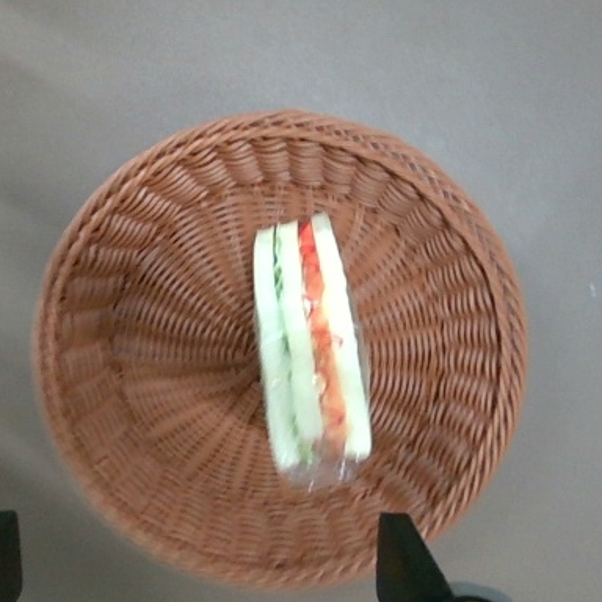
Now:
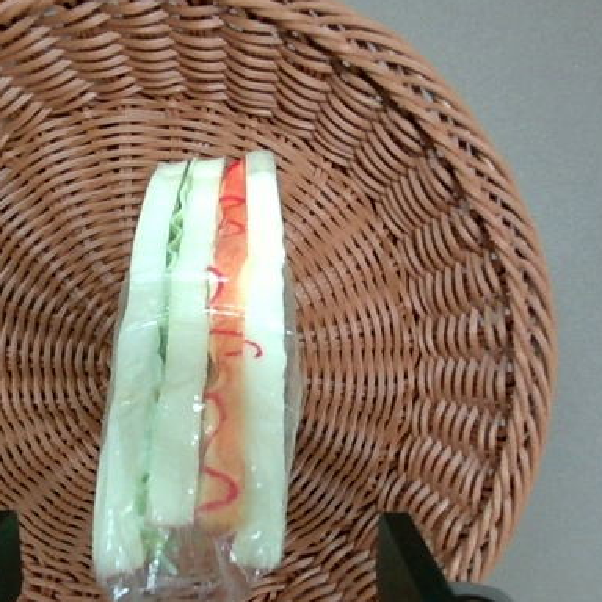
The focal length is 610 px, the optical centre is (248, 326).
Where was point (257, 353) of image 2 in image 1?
[340, 342]
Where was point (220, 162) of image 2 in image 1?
[295, 224]
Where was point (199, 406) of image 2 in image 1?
[314, 377]
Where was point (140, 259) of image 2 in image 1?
[261, 297]
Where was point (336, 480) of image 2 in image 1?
[399, 411]
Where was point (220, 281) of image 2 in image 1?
[311, 303]
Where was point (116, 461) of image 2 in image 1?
[277, 413]
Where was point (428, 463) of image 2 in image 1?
[458, 391]
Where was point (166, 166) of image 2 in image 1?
[262, 233]
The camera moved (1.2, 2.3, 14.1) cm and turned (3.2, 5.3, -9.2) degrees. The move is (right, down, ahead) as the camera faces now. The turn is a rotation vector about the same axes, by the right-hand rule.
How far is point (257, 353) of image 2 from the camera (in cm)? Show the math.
In image 1: (340, 342)
Lens distortion: small
Corrected for the turn = (340, 342) rotated by (-3.2, -5.3, 9.2) degrees = (277, 386)
Shift in y = 386 - 353 = 33 px
Pixels from centre = 386 - 326 = 60 px
Depth = (focal length * move down - pixels from centre * move ahead) / shift = (610 * 2.3 - 60 * 14.1) / 33 = (1403 - 846) / 33 = 557 / 33 = 16.9 cm
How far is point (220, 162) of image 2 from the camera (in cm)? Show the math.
In image 1: (295, 224)
Lens distortion: small
Corrected for the turn = (295, 224) rotated by (-3.2, -5.3, 9.2) degrees = (251, 263)
Shift in y = 263 - 162 = 101 px
Pixels from centre = 263 - 326 = -63 px
Depth = (focal length * move down - pixels from centre * move ahead) / shift = (610 * 2.3 - (-63) * 14.1) / 101 = (1403 - (-888.3)) / 101 = 2291.3 / 101 = 22.7 cm
